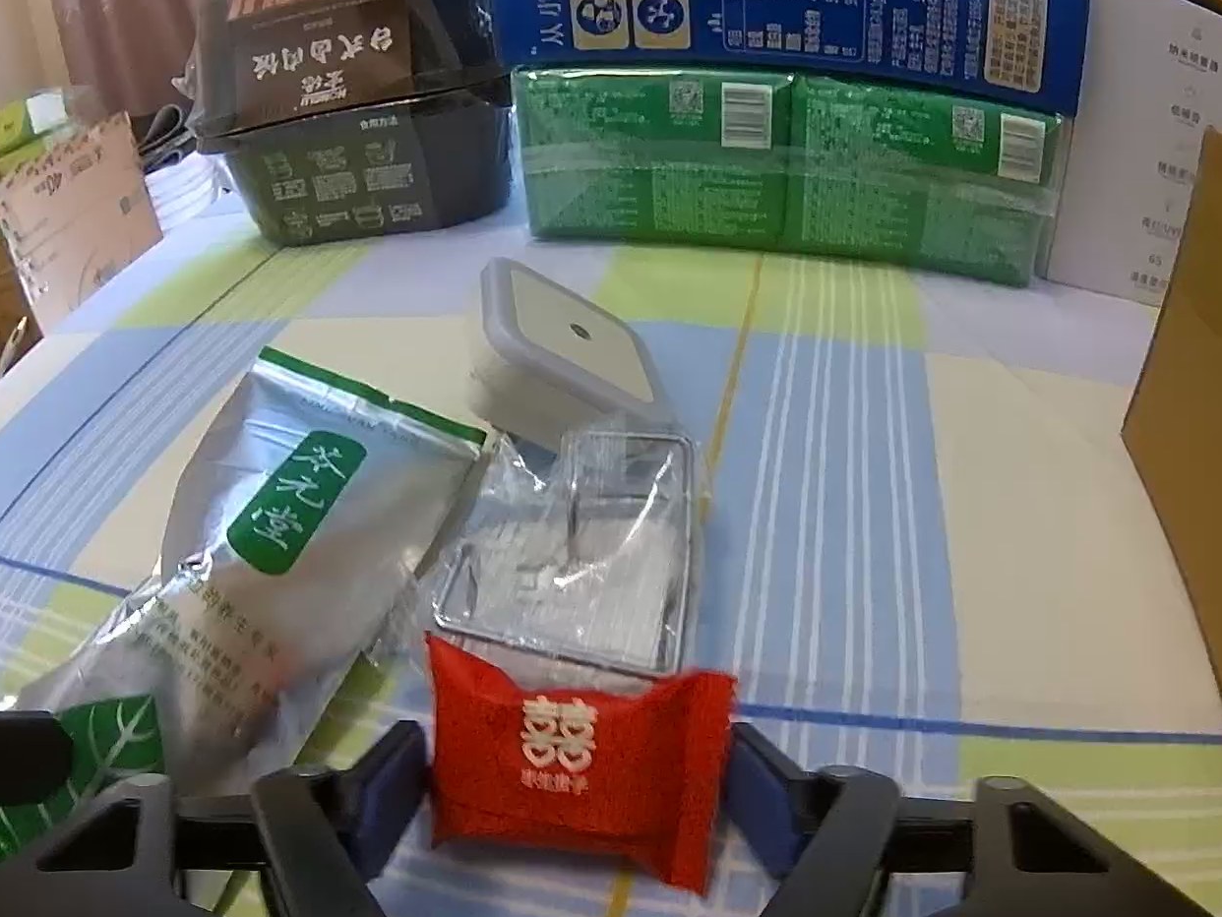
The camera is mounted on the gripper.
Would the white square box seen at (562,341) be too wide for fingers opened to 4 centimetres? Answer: Yes
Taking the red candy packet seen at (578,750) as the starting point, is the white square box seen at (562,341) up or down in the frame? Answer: up
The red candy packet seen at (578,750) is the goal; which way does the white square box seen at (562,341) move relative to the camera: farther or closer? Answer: closer
